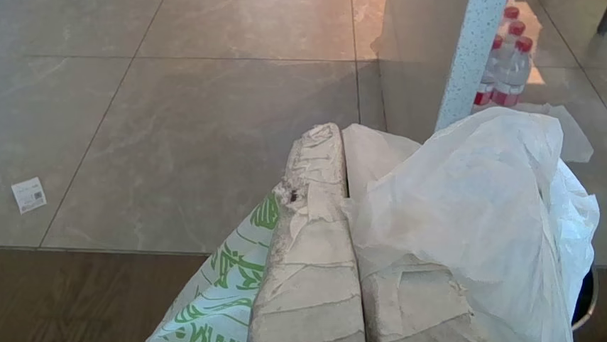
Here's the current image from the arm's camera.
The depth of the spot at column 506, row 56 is 997 millimeters.
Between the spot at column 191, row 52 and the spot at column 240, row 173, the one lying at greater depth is the spot at column 191, row 52.
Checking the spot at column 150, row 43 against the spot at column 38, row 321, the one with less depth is the spot at column 38, row 321.
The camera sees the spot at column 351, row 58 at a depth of 1251 millimeters.
